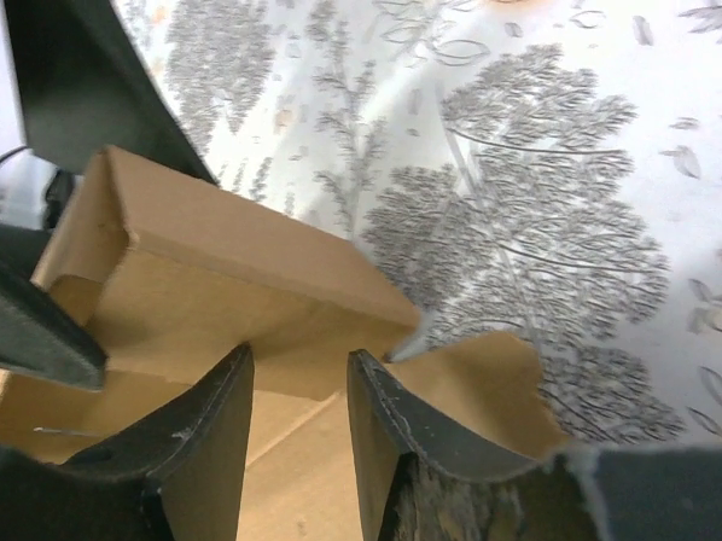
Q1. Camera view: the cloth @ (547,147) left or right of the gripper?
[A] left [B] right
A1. B

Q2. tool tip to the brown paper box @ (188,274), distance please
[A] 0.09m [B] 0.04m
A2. B

